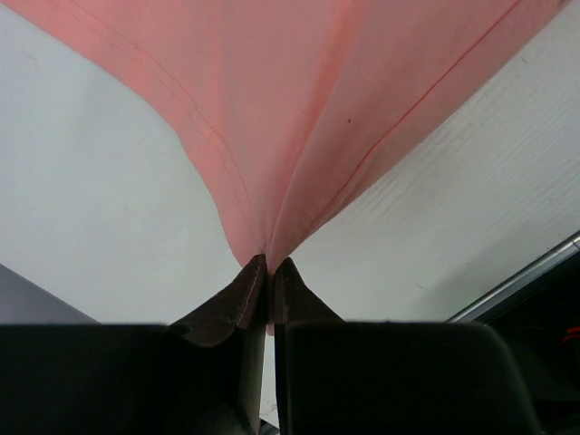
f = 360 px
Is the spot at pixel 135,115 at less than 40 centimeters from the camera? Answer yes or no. yes
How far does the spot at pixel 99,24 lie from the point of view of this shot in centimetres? Somewhere near 19.7 centimeters.
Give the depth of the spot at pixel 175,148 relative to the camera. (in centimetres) Roughly 22.8 centimeters.
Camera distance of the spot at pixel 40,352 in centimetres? Depth: 3.2 centimeters.
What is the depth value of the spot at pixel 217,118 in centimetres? 21.0 centimeters from the camera.
